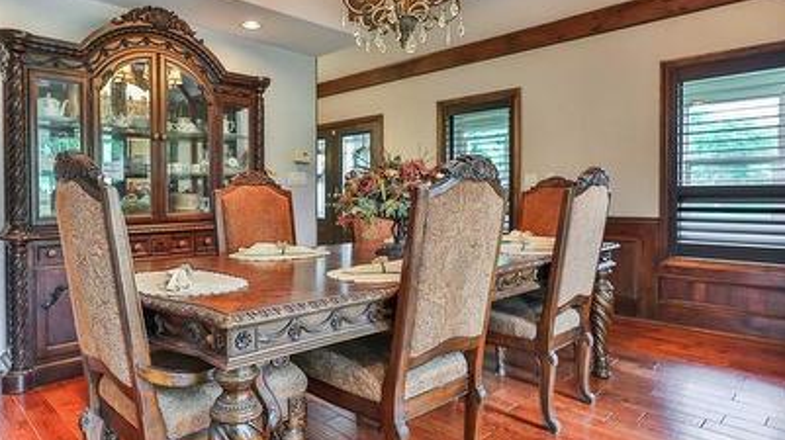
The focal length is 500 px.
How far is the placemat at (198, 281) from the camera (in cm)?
152.0
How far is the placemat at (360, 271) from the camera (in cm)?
171.1
